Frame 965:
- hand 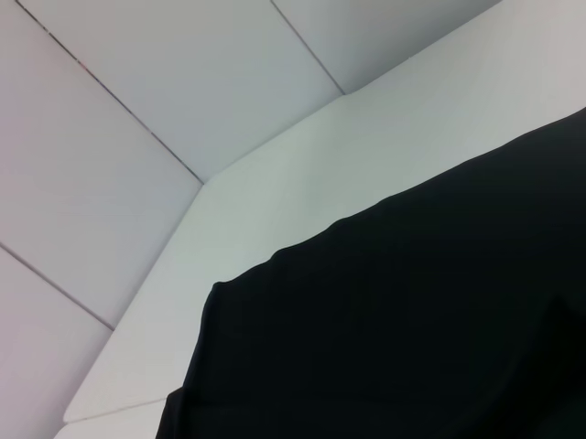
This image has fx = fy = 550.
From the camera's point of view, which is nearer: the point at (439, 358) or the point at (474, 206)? point at (439, 358)
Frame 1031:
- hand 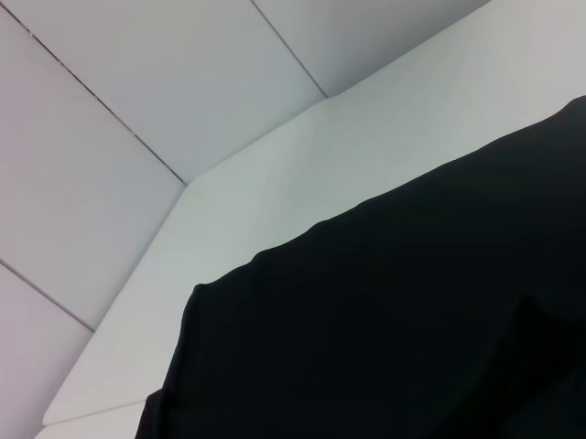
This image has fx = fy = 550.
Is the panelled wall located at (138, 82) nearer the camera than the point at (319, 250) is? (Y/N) N
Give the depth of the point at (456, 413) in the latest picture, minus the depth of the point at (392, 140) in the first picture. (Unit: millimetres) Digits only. -364
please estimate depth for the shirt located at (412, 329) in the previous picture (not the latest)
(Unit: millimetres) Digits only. 451
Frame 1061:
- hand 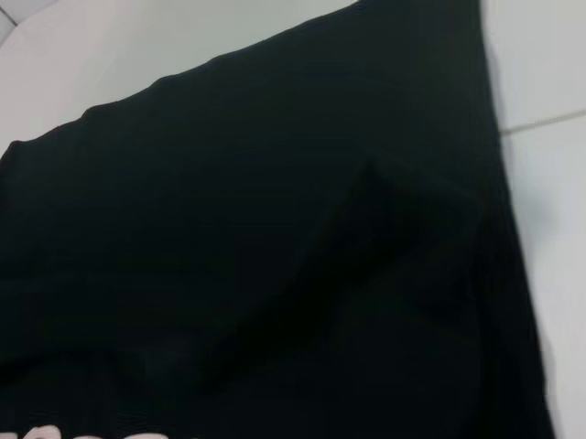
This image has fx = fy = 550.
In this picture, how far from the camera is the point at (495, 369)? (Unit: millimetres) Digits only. 240
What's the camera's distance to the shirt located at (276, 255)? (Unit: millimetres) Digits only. 338
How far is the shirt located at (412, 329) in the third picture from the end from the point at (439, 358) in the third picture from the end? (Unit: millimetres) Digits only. 44
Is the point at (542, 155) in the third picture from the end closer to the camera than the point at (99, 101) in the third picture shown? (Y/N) Y
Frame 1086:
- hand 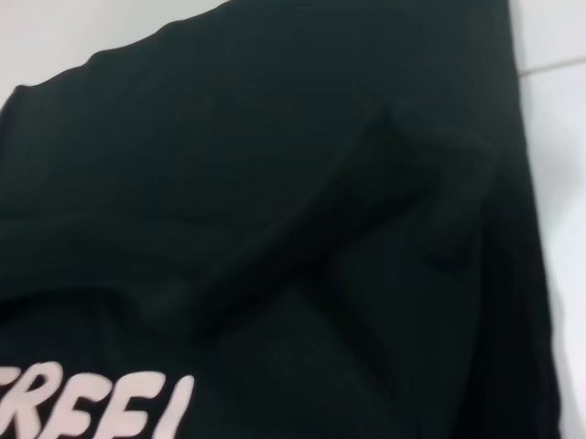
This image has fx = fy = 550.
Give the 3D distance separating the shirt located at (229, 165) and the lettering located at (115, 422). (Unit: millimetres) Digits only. 176
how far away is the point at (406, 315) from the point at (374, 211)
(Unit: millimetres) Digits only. 65
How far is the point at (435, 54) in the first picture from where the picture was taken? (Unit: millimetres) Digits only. 828
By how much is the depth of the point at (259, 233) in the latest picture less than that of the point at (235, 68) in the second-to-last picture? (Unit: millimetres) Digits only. 190
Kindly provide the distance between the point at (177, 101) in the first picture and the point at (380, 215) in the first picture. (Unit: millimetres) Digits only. 597
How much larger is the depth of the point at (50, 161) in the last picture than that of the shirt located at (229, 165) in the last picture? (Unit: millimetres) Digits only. 124
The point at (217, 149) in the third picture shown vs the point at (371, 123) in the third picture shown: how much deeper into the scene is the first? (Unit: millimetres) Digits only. 69
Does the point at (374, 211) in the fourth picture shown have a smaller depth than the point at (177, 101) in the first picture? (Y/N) Y
